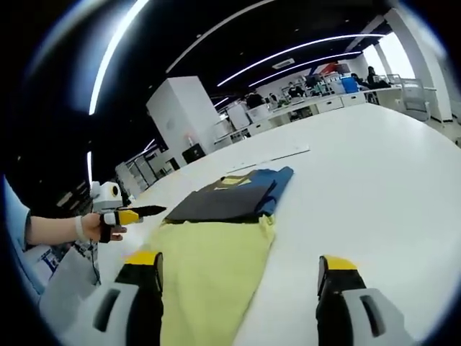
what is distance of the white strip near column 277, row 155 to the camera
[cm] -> 45.5cm.
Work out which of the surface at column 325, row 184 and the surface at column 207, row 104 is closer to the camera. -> The surface at column 325, row 184, it seems.
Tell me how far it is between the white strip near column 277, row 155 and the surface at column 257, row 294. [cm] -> Straight line: 40.2cm.
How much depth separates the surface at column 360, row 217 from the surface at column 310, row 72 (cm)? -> Roughly 431.6cm.
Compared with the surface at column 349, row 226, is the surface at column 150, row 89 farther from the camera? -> Yes.
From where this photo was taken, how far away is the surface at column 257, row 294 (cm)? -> The depth is 12.1cm.
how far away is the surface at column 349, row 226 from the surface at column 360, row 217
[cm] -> They're about 1.9cm apart.
